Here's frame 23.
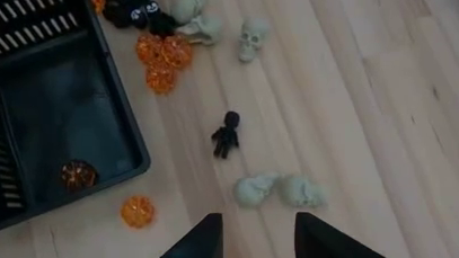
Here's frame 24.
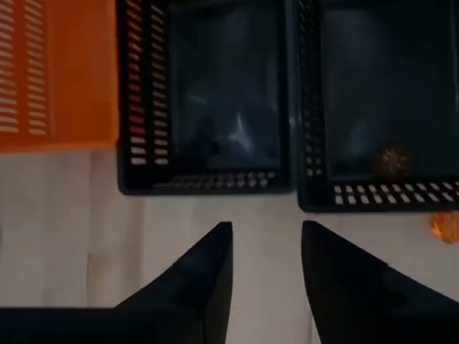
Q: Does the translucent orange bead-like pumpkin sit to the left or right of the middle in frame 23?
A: left
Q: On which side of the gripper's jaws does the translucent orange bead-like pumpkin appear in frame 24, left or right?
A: right
